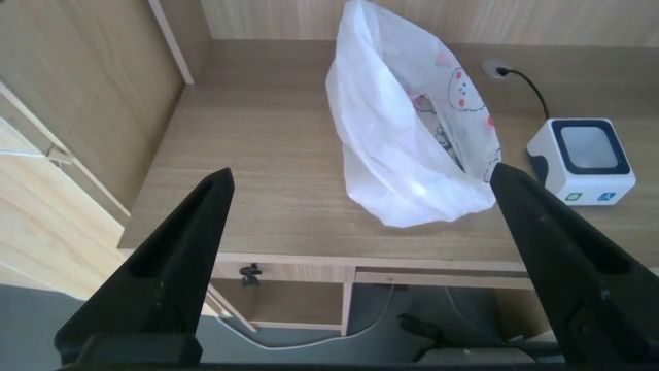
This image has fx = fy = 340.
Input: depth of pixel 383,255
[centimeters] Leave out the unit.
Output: 43.7
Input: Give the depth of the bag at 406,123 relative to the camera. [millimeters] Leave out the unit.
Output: 434
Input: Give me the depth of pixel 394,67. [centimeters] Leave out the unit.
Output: 58.5
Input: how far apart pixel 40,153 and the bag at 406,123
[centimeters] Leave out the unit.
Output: 42.9
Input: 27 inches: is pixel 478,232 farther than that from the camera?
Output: Nope
